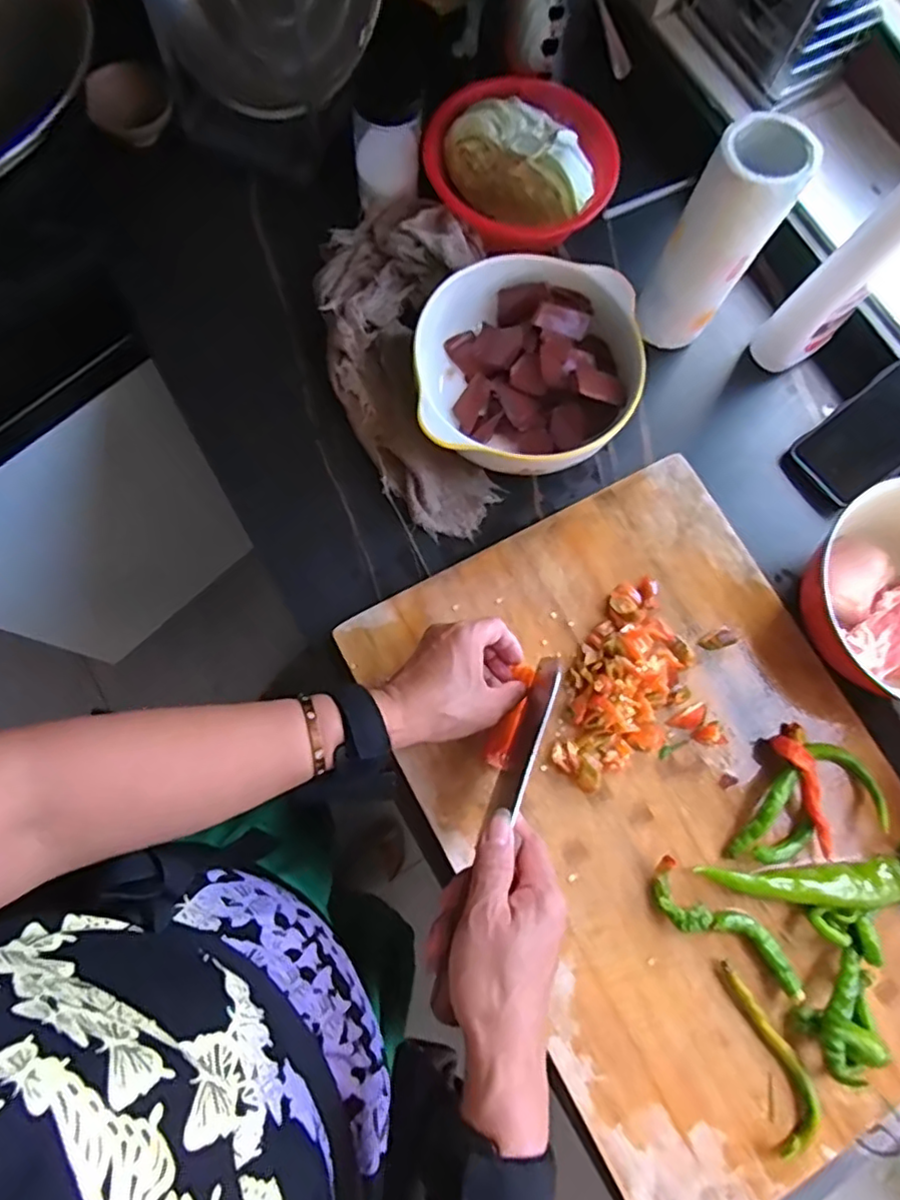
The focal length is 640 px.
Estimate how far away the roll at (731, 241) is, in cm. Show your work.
Opposite edges: (793, 118), (644, 341)
Physical span ≈ 21.6 cm
Span in the image = √((793 - 644)² + (341 - 118)²) = 268 px
Depth = focal length × physical span / span in the image = 640 × 21.6 / 268 = 51.6 cm
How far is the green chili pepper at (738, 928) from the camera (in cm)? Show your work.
Opposite edges: (650, 880), (804, 993)
Physical span ≈ 13.8 cm
Span in the image = √((804 - 650)² + (993 - 880)²) = 191 px
Depth = focal length × physical span / span in the image = 640 × 13.8 / 191 = 46.2 cm
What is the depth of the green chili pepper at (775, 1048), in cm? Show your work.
Opposite edges: (723, 961), (790, 1158)
Physical span ≈ 14.7 cm
Span in the image = √((790 - 723)² + (1158 - 961)²) = 208 px
Depth = focal length × physical span / span in the image = 640 × 14.7 / 208 = 45.2 cm
